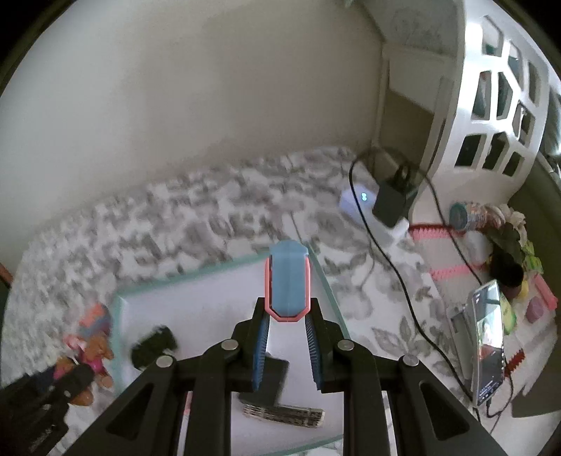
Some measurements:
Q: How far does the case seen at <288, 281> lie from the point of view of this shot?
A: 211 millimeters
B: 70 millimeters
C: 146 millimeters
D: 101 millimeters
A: D
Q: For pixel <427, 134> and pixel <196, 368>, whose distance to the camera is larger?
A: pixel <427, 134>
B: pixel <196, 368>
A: A
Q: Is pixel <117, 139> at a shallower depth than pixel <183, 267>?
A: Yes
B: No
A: B
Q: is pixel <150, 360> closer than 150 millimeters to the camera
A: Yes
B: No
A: B
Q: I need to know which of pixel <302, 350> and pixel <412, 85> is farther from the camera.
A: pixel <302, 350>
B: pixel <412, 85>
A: B
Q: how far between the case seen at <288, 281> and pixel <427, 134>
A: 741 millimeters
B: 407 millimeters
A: B
